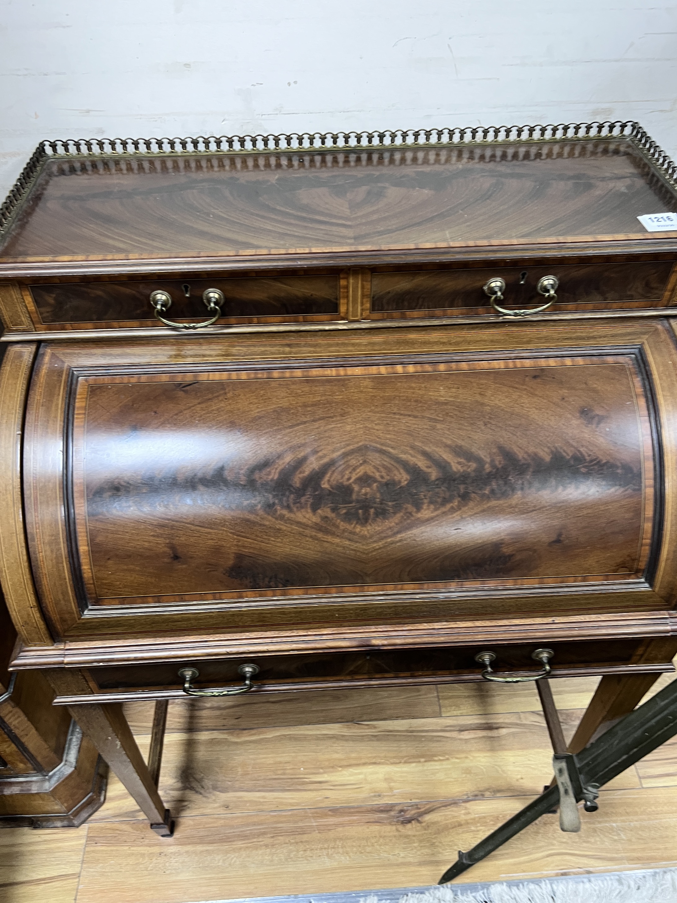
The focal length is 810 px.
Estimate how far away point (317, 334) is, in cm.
96.6
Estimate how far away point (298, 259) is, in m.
0.885
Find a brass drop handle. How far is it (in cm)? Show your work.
Location: (226, 691)
Endpoints: (183, 684), (258, 672)
Apparent span = sqrt((258 - 183)^2 + (684 - 672)^2) = 76 px
Real span ≈ 9.1 cm
Depth = focal length * real span / apparent span = 810 * 9.1 / 76 = 97.0 cm
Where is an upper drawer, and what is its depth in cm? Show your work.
Location: (186, 300)
Endpoints: (29, 305), (338, 297)
Apparent span = sqrt((338 - 29)^2 + (305 - 297)^2) = 309 px
Real span ≈ 35.1 cm
Depth = focal length * real span / apparent span = 810 * 35.1 / 309 = 92.0 cm
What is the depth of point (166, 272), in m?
0.883
